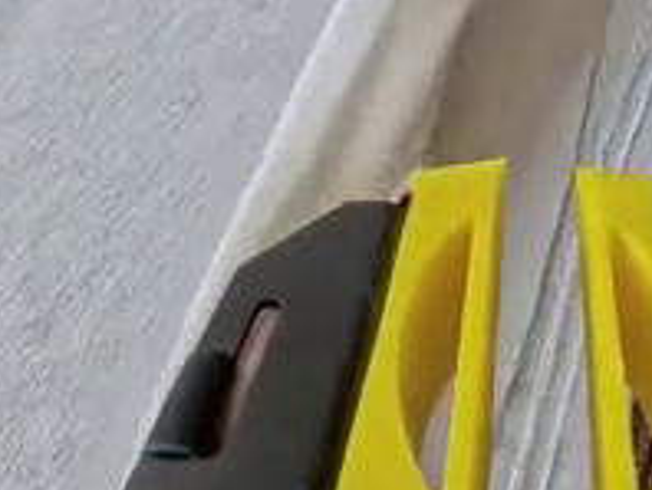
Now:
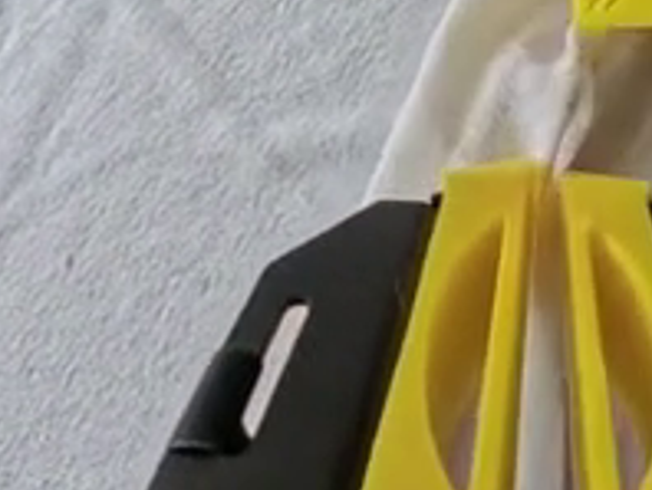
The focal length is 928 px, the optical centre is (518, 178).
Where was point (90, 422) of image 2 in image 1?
[132, 110]
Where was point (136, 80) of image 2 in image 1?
out of view
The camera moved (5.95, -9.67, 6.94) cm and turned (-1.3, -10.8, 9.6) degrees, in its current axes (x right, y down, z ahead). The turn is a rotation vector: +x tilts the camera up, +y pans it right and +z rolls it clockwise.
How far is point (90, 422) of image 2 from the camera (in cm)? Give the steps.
Match in image 1: (132, 110)
Lens distortion: too large to triangulate
Depth ≈ 28.8 cm
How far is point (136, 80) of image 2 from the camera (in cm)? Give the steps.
Match in image 1: out of view, so can't triangulate
Depth ≈ 35.0 cm
